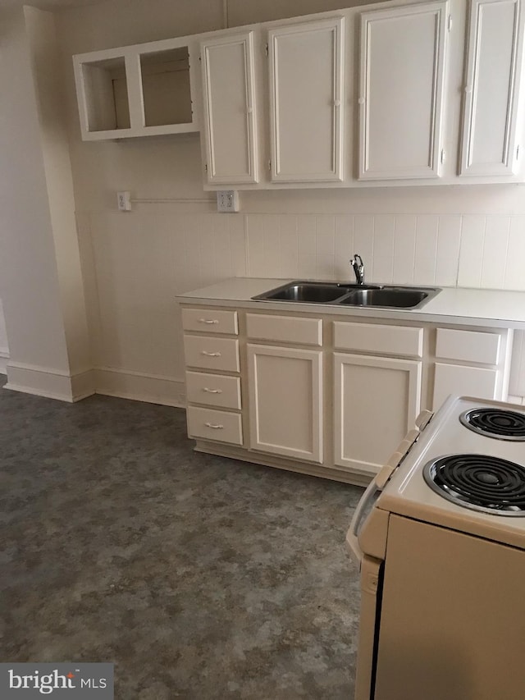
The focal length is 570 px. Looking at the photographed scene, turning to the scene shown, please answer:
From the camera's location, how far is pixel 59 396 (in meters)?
4.21

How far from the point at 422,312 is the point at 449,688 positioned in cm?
161

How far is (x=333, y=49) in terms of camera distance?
258 cm

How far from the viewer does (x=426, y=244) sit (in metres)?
2.90

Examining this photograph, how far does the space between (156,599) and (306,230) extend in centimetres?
205

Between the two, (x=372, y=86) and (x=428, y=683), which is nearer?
(x=428, y=683)

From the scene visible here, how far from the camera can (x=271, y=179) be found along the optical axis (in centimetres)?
289

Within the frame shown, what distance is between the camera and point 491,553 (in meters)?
0.93

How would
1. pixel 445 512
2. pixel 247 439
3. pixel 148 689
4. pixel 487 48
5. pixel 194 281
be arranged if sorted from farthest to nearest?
pixel 194 281
pixel 247 439
pixel 487 48
pixel 148 689
pixel 445 512

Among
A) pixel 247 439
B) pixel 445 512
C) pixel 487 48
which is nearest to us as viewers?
pixel 445 512

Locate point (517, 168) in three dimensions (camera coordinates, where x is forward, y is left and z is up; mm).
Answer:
(2387, -1072, 763)

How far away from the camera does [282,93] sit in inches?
108

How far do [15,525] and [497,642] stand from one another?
225cm

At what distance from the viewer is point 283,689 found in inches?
66.4

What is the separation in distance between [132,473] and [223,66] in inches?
85.0

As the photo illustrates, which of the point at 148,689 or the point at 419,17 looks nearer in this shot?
the point at 148,689

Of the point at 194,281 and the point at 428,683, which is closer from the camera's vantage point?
the point at 428,683

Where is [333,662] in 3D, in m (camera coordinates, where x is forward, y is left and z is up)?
(1.78, -0.22, -0.98)

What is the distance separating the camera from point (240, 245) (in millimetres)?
3463

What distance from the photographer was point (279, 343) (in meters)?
2.79

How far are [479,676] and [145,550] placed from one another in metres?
1.65

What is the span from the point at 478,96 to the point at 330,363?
1.30 m

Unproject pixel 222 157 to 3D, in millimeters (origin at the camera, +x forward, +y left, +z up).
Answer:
(2994, 210, 1013)
